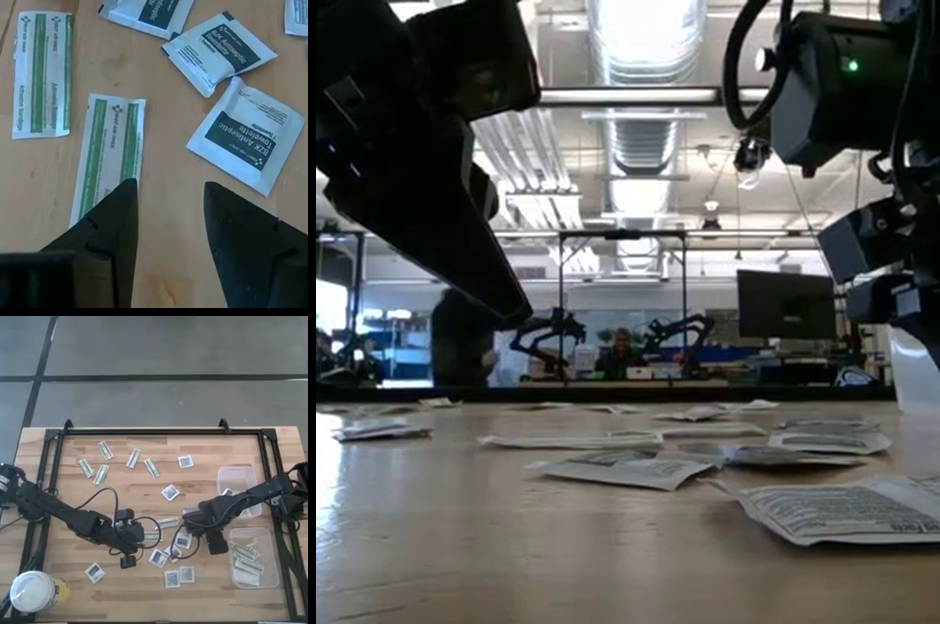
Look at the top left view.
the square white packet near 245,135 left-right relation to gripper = right
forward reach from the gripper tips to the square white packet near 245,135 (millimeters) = 73
